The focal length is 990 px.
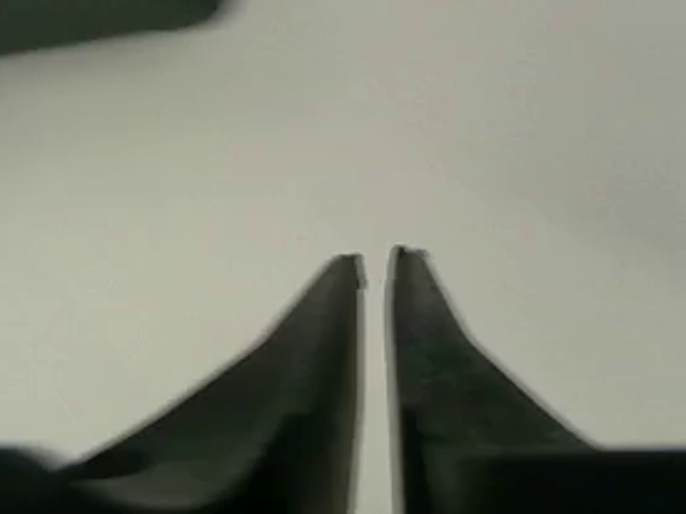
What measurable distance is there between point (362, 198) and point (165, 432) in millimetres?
255

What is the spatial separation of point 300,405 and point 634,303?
0.225 m

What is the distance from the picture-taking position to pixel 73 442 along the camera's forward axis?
372mm

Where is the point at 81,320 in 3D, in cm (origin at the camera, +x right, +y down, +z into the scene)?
(-9.6, 2.3, 37.7)

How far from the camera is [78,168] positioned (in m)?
0.388

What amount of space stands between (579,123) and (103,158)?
18.3cm

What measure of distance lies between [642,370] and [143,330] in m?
0.176

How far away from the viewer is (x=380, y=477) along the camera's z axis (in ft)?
0.233

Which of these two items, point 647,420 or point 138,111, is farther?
point 138,111

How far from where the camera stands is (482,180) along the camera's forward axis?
1.051 feet

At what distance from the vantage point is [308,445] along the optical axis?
8.3cm

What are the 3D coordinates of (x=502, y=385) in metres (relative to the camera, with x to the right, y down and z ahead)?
(0.015, 0.012, 0.095)

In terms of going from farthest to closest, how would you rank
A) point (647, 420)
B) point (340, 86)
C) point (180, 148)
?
point (180, 148)
point (340, 86)
point (647, 420)

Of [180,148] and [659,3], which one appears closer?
[659,3]

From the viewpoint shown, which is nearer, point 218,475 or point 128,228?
point 218,475

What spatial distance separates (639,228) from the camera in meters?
0.298

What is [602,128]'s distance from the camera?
12.07 inches

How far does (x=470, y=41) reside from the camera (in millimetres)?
328

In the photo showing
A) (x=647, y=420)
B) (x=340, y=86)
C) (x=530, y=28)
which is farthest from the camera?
(x=340, y=86)

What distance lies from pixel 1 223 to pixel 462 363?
0.334m

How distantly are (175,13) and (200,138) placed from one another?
49 millimetres

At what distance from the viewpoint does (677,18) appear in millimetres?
301

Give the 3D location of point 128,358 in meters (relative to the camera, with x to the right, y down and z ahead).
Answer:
(-0.077, 0.035, 0.366)
